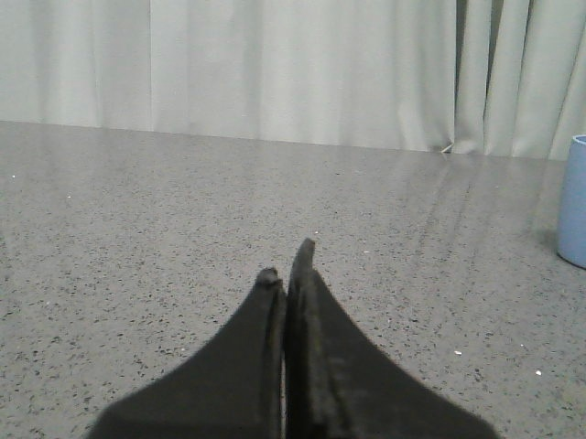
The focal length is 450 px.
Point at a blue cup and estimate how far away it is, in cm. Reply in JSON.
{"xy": [572, 208], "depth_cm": 38.5}
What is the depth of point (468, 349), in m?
0.272
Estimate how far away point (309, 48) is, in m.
0.746
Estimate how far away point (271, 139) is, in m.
0.798
